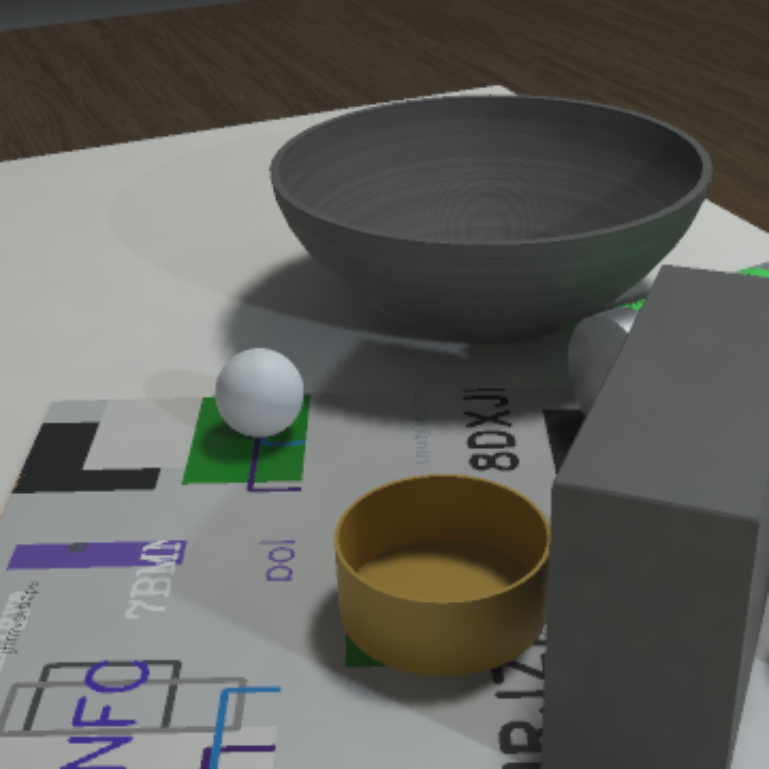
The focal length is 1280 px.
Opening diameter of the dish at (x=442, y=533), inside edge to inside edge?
0.075 m
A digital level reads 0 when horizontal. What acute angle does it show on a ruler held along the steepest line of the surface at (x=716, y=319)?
0 deg
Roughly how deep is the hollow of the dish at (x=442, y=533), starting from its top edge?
0.030 m
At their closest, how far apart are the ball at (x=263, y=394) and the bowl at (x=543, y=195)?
0.058 m
